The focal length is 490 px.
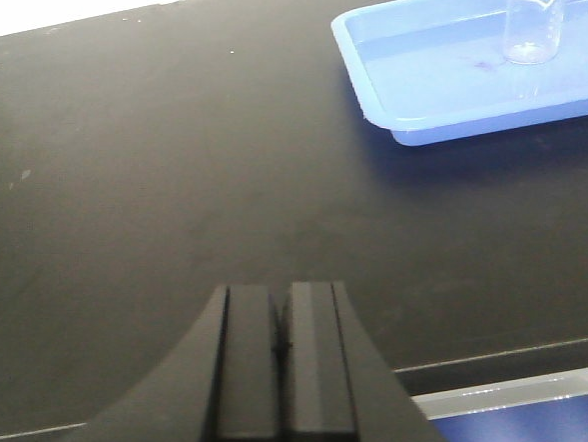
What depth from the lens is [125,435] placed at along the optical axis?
67mm

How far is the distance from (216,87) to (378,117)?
0.22m

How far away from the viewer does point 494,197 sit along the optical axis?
31.5cm

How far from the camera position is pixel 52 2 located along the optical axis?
2.623 ft

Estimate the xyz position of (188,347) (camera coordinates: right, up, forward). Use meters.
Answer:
(-0.019, -0.022, 0.089)

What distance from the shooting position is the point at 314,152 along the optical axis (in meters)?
0.39

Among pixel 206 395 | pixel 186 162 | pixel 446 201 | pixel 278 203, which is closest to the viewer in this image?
pixel 206 395

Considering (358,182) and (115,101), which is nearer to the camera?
(358,182)

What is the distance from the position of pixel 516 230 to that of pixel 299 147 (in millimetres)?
175

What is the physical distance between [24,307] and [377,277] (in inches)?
8.75

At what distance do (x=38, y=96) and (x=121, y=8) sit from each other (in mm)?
314

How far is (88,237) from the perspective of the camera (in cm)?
35.7

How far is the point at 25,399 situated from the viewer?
264mm

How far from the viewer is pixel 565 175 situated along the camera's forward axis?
0.32 meters

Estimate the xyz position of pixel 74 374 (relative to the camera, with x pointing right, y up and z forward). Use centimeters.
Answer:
(-11.9, -8.3, 27.0)

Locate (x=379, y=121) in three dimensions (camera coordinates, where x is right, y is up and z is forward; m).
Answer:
(0.062, 0.071, 0.352)

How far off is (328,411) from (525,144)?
12.74 inches

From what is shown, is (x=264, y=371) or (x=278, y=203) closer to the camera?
(x=264, y=371)

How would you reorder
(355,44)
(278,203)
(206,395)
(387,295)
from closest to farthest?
(206,395) → (387,295) → (278,203) → (355,44)

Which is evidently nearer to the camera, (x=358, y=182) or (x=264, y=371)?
(x=264, y=371)

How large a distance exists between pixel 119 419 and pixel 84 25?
0.84 m

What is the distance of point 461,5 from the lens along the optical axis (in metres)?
0.51

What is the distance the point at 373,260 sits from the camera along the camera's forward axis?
0.29 metres
